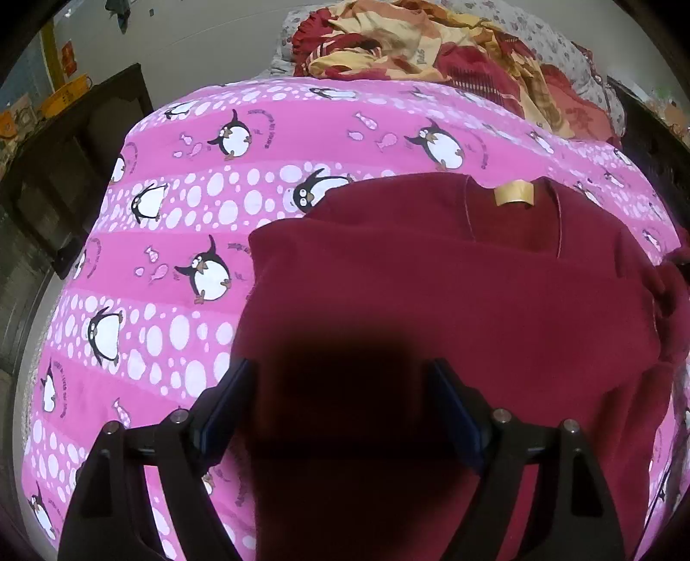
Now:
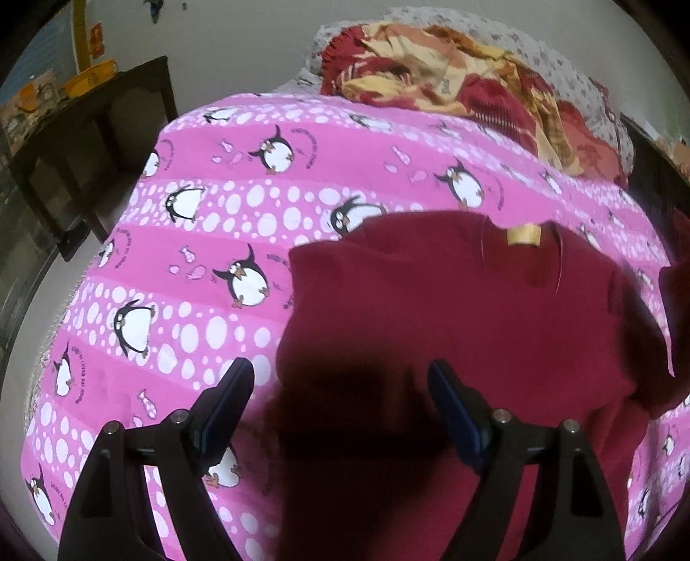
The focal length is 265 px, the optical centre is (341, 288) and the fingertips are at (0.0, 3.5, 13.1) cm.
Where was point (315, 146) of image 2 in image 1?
[272, 124]
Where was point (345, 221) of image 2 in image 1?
[309, 197]
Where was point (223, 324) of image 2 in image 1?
[185, 323]
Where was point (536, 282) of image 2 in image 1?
[533, 246]
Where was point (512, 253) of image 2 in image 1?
[502, 215]
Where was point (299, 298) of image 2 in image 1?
[256, 285]
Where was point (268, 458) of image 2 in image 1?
[239, 466]
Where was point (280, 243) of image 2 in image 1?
[241, 230]
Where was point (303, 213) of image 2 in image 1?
[264, 195]
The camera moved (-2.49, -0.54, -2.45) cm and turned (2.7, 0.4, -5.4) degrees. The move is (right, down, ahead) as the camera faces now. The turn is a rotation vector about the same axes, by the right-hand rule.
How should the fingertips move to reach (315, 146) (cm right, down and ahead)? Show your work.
Match in image 1: (272, 124)
Lens distortion: too large to triangulate
Depth by eye ≈ 23.7 cm
Right of the camera ≈ -2.6 cm
Down from the camera ≈ -14.2 cm
From the fingertips = (right, down, depth) - fingertips = (-2.6, -14.2, 23.7) - (0.0, 3.5, 13.1) = (-2.6, -17.7, 10.6) cm
Is that point where the fingertips would close? no
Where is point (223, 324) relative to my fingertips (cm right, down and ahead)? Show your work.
Match in image 1: (185, 323)
Lens distortion: too large to triangulate
Depth by eye ≈ 19.2 cm
Right of the camera ≈ -9.3 cm
Down from the camera ≈ 2.8 cm
From the fingertips = (right, down, depth) - fingertips = (-9.3, 2.8, 19.2) - (0.0, 3.5, 13.1) = (-9.3, -0.7, 6.1) cm
Is that point where the fingertips would close? no
